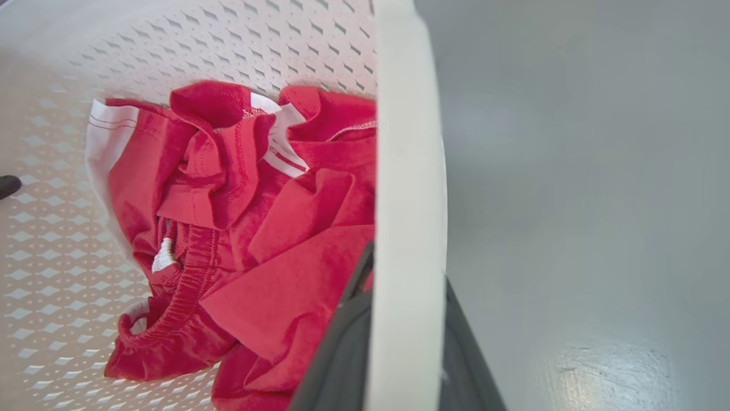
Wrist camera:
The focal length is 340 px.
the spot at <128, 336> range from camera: 22.3 centimetres
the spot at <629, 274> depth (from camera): 13.5 centimetres
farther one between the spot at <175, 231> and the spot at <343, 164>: the spot at <175, 231>
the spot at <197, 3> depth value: 15.3 centimetres
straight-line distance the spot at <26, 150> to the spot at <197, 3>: 15.9 centimetres
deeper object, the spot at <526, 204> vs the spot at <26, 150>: the spot at <26, 150>
